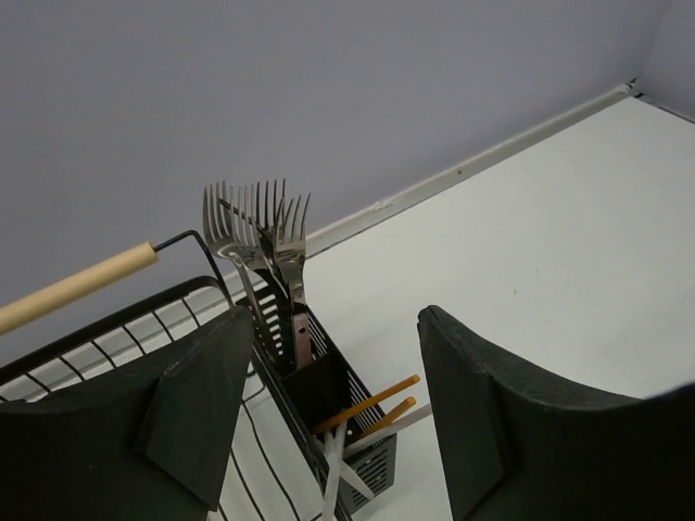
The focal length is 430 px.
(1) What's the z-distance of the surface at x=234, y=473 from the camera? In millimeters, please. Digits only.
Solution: 406
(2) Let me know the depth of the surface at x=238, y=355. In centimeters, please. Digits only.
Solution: 13.2
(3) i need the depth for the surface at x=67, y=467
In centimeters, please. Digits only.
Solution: 5.6
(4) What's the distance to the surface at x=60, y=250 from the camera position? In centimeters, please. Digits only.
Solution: 43.9
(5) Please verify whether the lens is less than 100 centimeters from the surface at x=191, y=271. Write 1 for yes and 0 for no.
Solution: 1
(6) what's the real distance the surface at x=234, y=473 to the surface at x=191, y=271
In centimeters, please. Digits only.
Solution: 25.8
